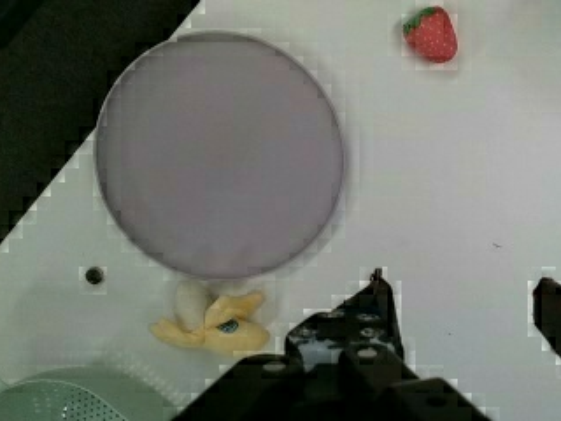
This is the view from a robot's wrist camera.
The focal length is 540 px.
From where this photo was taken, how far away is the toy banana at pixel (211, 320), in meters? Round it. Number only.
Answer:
0.50
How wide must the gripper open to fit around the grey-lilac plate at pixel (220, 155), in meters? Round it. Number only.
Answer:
0.22
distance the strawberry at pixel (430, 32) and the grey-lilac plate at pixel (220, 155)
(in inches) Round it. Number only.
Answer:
9
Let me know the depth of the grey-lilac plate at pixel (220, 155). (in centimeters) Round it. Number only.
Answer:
49
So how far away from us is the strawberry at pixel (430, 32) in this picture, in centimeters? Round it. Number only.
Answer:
50
